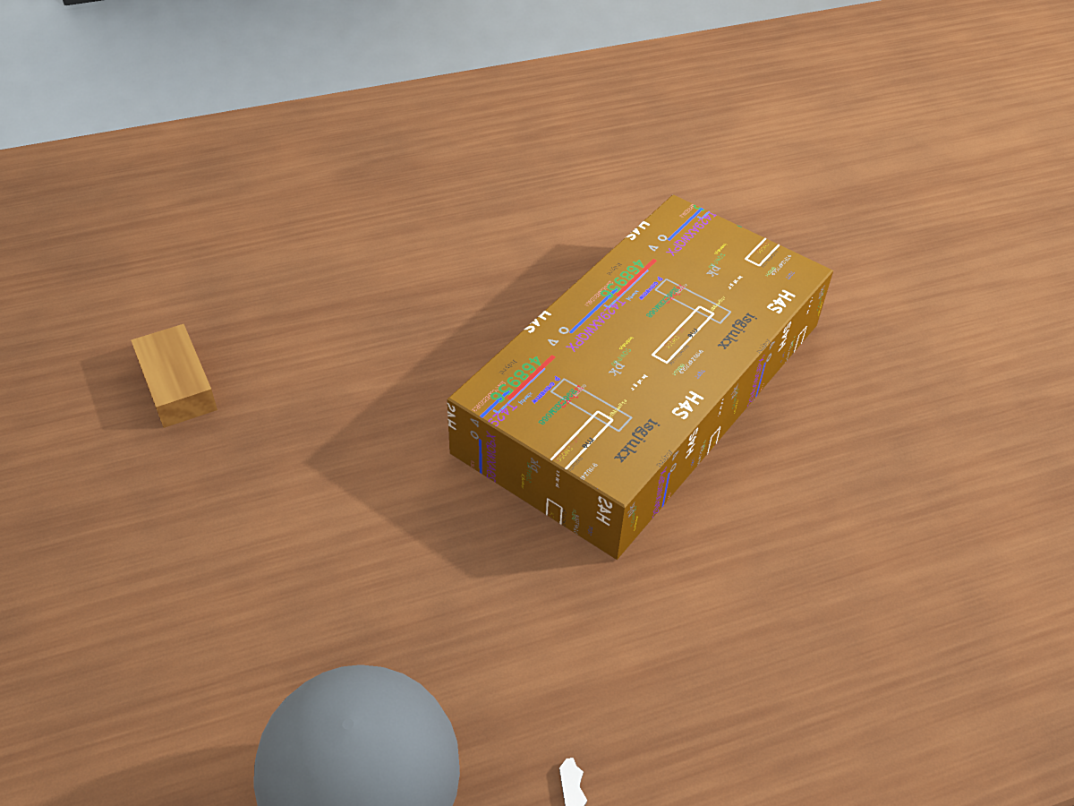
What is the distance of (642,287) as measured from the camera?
20.32 inches

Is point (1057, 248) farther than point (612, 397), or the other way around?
point (1057, 248)

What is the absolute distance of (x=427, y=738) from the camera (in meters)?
0.350

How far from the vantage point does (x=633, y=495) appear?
1.437 ft

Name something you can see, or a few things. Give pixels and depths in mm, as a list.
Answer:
- block (174,375): 505 mm

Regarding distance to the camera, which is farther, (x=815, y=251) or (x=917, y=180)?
(x=917, y=180)

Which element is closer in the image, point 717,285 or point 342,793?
point 342,793

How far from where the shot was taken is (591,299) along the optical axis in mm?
510

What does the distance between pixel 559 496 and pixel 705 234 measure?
0.535ft

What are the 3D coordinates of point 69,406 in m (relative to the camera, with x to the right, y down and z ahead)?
(-0.214, 0.001, 0.510)

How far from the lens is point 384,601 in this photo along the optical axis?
0.447 m

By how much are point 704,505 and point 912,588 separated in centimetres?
9.1

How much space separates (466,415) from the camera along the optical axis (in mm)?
467

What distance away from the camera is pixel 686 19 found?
234.4 centimetres

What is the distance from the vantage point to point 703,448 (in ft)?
1.604

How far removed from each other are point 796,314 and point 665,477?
10.9 cm

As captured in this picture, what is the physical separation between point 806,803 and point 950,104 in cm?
46.5

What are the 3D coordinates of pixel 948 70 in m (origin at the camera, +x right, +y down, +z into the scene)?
(0.263, -0.212, 0.713)
